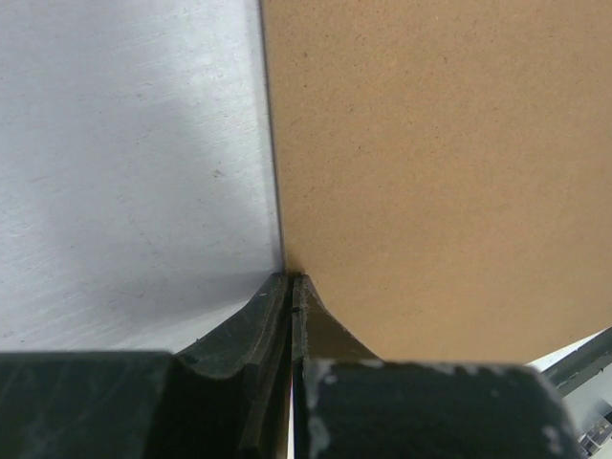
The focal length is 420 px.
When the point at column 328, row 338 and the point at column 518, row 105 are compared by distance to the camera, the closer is the point at column 328, row 338.
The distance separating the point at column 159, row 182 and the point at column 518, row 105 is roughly 0.124 metres.
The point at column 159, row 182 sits 0.107 metres from the camera.
